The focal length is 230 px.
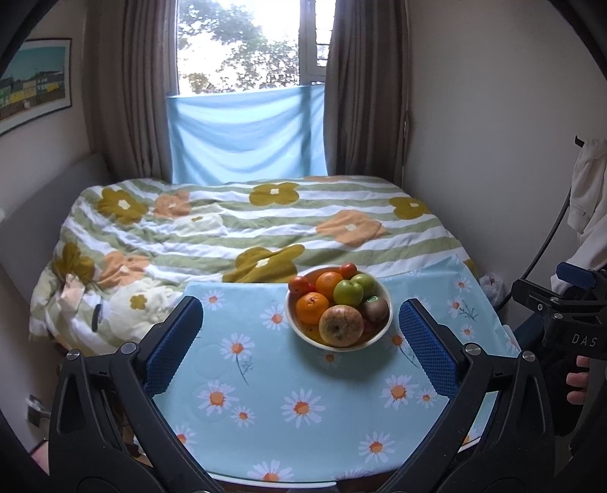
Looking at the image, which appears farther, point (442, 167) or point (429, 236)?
point (442, 167)

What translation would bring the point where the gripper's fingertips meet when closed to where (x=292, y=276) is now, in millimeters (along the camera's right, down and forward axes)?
(-31, 113, 630)

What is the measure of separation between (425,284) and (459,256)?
0.43 metres

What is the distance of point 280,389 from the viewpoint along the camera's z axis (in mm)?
304

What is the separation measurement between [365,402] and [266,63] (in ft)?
5.71

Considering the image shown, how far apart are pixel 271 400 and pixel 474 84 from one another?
1.33 meters

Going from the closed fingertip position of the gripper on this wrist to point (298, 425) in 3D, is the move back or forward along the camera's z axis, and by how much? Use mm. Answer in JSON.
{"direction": "forward", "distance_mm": 122}

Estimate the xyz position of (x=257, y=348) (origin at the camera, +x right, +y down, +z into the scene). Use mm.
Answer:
(-78, 204, 368)

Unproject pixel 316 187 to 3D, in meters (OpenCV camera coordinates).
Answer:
(0.081, -0.244, 1.274)

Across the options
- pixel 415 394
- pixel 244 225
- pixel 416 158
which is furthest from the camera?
pixel 416 158

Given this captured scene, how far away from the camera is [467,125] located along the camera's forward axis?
32.84 inches

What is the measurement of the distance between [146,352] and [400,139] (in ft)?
5.43

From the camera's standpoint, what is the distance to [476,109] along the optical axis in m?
0.74

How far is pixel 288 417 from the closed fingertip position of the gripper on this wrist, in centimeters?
27.6

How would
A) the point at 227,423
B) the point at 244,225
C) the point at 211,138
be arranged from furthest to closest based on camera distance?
the point at 211,138 → the point at 244,225 → the point at 227,423

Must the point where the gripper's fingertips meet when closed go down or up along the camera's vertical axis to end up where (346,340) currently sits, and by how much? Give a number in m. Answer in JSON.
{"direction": "down", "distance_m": 0.132}

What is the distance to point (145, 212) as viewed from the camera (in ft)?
3.52

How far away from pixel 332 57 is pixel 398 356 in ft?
4.90

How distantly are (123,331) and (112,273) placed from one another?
31.0cm

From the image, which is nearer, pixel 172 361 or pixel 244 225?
pixel 172 361

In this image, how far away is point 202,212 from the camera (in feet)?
3.59

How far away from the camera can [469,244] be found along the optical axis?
3.115 ft

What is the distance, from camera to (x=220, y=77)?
126.1cm

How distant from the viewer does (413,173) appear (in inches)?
55.16

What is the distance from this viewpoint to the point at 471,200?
90.9cm

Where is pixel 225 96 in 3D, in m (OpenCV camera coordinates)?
(-0.509, -0.899, 1.318)

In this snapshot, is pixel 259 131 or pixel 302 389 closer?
pixel 302 389
